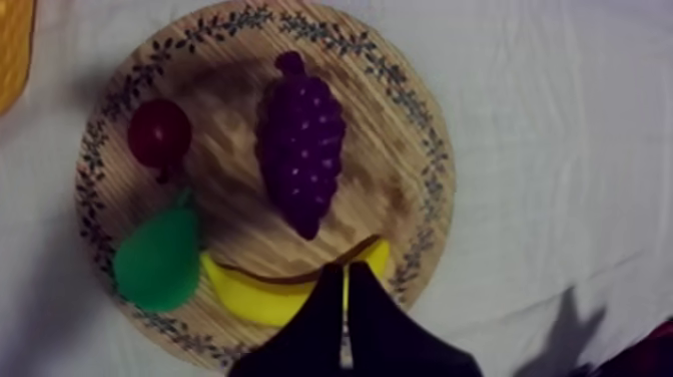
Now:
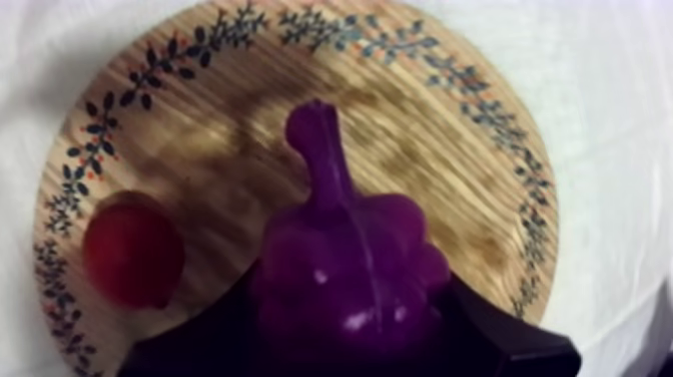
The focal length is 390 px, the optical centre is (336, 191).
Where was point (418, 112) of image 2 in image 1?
[356, 89]
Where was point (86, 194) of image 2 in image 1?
[137, 95]
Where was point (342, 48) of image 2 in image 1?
[314, 41]
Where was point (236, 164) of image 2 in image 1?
[236, 98]
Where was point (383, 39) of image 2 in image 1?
[340, 39]
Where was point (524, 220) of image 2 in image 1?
[425, 180]
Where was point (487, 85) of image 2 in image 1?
[406, 79]
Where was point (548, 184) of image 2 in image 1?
[447, 158]
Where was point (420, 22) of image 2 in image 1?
[366, 33]
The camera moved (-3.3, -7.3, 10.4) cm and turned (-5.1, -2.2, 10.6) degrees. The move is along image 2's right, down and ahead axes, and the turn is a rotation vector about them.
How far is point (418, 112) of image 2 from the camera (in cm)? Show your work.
Same point in image 1: (356, 89)
Lens distortion: small
With the camera's turn undone = (356, 89) rotated by (5.1, 2.2, -10.6) degrees = (349, 47)
Disparity in x = 349 - 418 = -69 px
Pixels from centre = 349 - 336 = 13 px
Depth = (focal length * move right - pixels from centre * move ahead) / disparity = (390 * (-3.3) - 13 * 10.4) / (-69) = (-1287 - 135.2) / (-69) = -1422.2 / (-69) = 20.6 cm
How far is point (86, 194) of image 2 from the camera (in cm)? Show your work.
Same point in image 1: (137, 95)
Lens distortion: too large to triangulate
Estimated depth: about 16.9 cm
